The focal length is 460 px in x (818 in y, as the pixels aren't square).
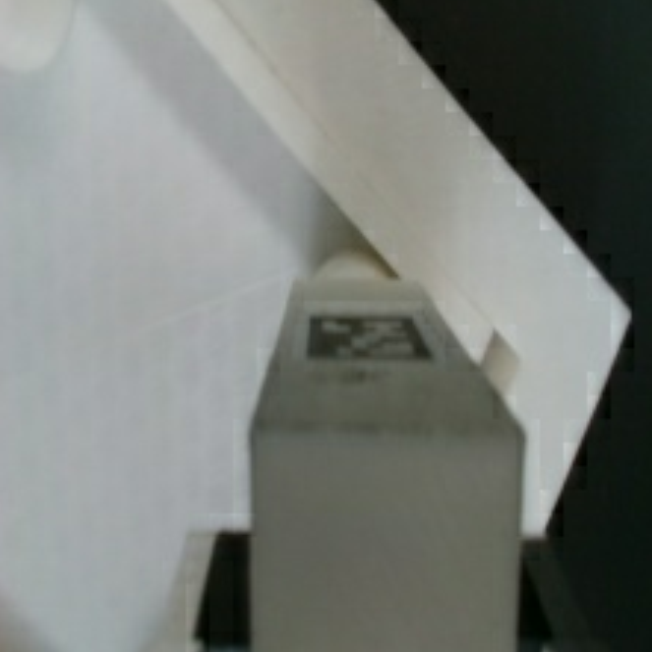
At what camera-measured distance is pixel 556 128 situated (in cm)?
13.4

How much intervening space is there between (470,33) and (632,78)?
47 millimetres

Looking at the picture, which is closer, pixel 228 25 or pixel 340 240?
pixel 228 25

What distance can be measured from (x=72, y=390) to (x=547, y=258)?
0.454 feet

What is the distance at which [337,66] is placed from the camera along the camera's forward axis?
0.355ft

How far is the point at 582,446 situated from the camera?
144 mm

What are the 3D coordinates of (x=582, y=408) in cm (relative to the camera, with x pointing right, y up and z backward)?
(6.4, -1.2, -11.6)

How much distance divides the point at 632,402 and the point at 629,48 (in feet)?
0.194

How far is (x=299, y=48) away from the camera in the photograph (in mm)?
108

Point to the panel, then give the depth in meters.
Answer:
(146, 290), 0.142 meters

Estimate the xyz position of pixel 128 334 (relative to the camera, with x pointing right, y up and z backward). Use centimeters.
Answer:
(-6.1, -0.2, -14.4)

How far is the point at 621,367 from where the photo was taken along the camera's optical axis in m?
0.141

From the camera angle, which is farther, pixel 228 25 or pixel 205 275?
pixel 205 275

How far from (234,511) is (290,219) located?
5.6cm

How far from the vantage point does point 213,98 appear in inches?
5.32

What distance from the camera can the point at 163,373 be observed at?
14.5 cm

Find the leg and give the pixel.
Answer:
[376, 438]

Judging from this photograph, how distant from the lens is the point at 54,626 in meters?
0.156

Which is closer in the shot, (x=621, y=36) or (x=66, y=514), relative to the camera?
(x=621, y=36)
